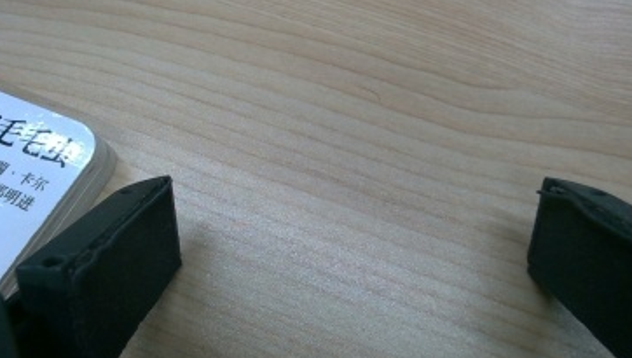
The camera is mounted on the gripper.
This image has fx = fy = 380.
[request] Farther one, the spot at pixel [583, 172] or the spot at pixel [112, 287]?
a. the spot at pixel [583, 172] b. the spot at pixel [112, 287]
[reply] a
[request] Farther one, the spot at pixel [442, 6] or the spot at pixel [65, 140]?
a. the spot at pixel [442, 6] b. the spot at pixel [65, 140]
[reply] a
[request] Give me the depth of the spot at pixel [67, 89].
a. 26 centimeters b. 12 centimeters
[reply] b
[request] Could you estimate how far the spot at pixel [201, 175] is from the camera?
a. 11 centimeters b. 19 centimeters c. 32 centimeters
[reply] a
[request] What's the 3D distance the spot at pixel [442, 6] to the spot at pixel [219, 161]?
a. 10 centimeters b. 82 centimeters c. 20 centimeters d. 40 centimeters
[reply] a
[request] Calculate the distance from the spot at pixel [201, 175] to the spot at pixel [112, 287].
a. 5 centimeters b. 10 centimeters c. 2 centimeters
[reply] a
